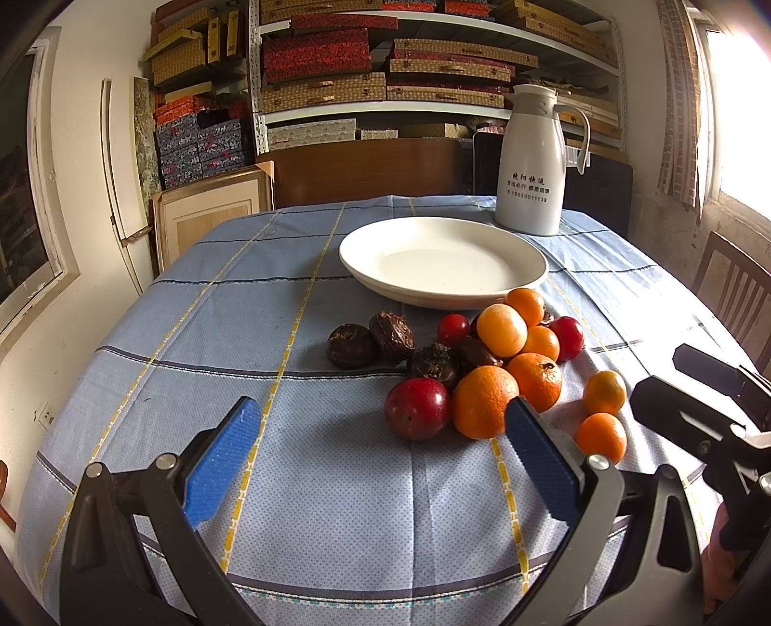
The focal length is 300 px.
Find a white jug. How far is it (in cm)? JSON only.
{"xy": [534, 155], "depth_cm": 42.7}
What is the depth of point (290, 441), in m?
0.182
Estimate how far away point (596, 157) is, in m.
1.026
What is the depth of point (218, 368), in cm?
23.9
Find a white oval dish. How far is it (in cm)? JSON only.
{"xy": [421, 261], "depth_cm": 38.5}
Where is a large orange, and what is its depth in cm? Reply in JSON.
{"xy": [483, 394], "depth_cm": 16.0}
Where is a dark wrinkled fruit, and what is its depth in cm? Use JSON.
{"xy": [352, 346], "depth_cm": 23.3}
